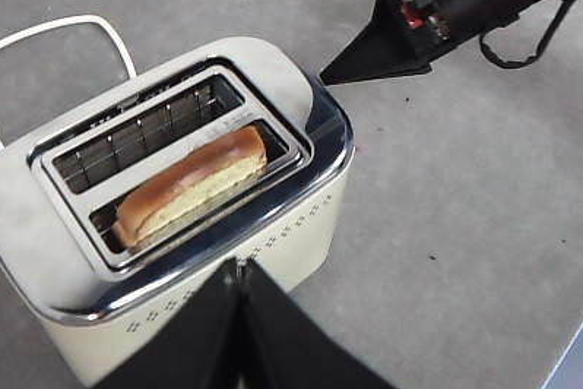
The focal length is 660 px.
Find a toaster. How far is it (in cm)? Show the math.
Pixel: (50, 192)
Edge pixels: (11, 279), (347, 118)
Span in the image = sqrt((347 - 11)^2 + (279 - 118)^2) = 373 px
Real span: about 24.7 cm
Distance = focal length * real span / span in the image = 660 * 24.7 / 373 = 43.7 cm
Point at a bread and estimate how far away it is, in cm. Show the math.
Pixel: (233, 158)
Edge pixels: (113, 227), (262, 141)
Span in the image = sqrt((262 - 113)^2 + (227 - 141)^2) = 172 px
Real span: about 10.8 cm
Distance = focal length * real span / span in the image = 660 * 10.8 / 172 = 41.4 cm
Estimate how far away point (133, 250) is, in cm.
40.9
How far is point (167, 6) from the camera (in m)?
0.795
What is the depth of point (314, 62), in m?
0.746
